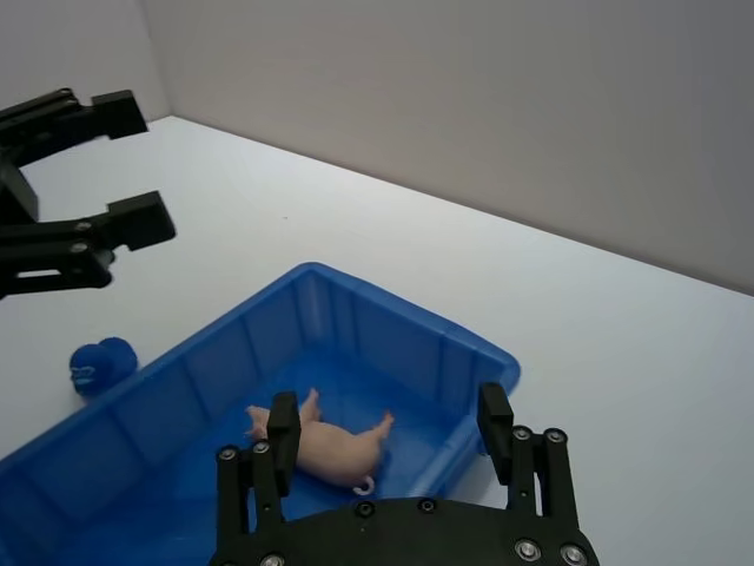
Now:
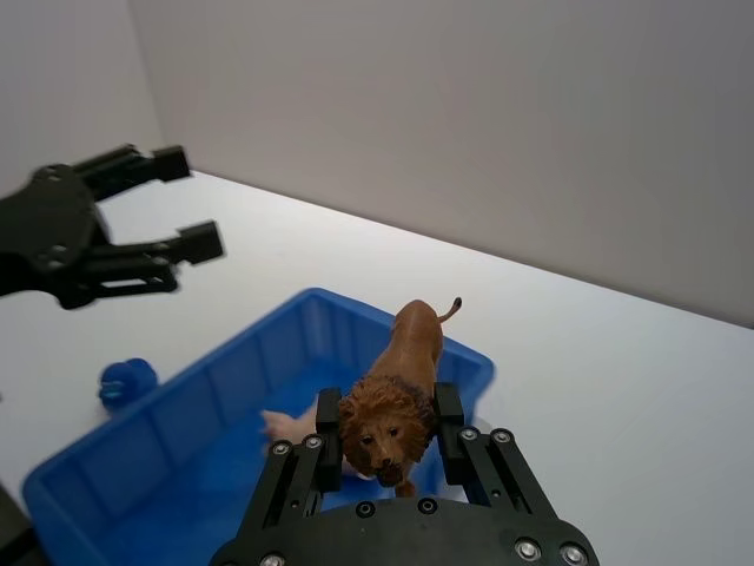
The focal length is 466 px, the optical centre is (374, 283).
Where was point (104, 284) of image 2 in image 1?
[20, 275]
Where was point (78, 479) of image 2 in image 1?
[25, 490]
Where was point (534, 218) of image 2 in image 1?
[569, 182]
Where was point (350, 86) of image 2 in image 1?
[361, 26]
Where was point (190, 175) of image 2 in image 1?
[149, 130]
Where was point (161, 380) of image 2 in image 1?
[141, 365]
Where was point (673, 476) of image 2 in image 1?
[731, 500]
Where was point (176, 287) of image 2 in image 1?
[110, 279]
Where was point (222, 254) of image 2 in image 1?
[176, 234]
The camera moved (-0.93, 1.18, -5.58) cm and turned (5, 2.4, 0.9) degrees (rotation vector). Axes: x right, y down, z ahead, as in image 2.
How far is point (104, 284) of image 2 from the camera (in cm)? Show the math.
In image 1: (20, 275)
Lens distortion: small
Corrected for the turn = (20, 275) rotated by (-5, -2.4, -0.9) degrees = (-13, 322)
Parallax in x = -13 - 104 = -117 px
Pixels from centre = -13 - 374 = -387 px
Depth = (focal length · move right - pixels from centre · move ahead) / parallax = (466 · (-0.93) - (-387) · (-5.58)) / (-117) = (-433.38 - 2159.46) / (-117) = -2592.84 / (-117) = 22.2 cm
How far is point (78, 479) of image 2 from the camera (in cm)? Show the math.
In image 1: (25, 490)
Lens distortion: small
Corrected for the turn = (25, 490) rotated by (-5, -2.4, -0.9) degrees = (-20, 555)
Parallax in x = -20 - 78 = -98 px
Pixels from centre = -20 - 374 = -394 px
Depth = (focal length · move right - pixels from centre · move ahead) / parallax = (466 · (-0.93) - (-394) · (-5.58)) / (-98) = (-433.38 - 2198.52) / (-98) = -2631.9 / (-98) = 26.9 cm
